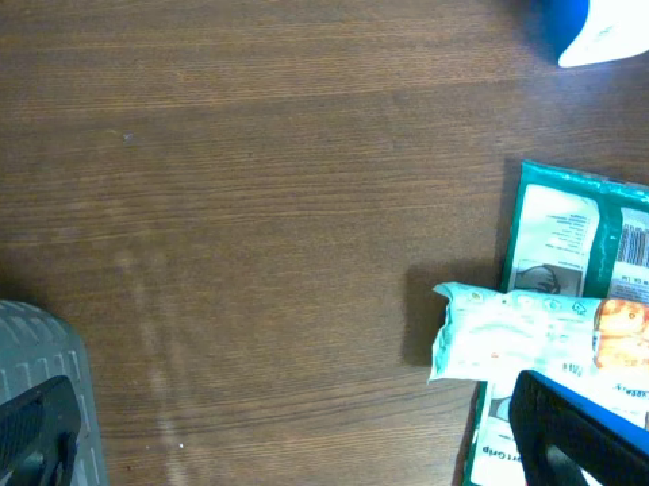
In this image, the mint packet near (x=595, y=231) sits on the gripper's right.
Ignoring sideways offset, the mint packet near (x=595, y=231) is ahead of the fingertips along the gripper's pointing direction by 25cm.
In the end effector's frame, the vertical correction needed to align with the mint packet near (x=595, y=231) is 8cm down.
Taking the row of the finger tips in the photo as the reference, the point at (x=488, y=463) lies below it.
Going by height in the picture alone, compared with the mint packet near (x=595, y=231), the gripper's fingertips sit lower.
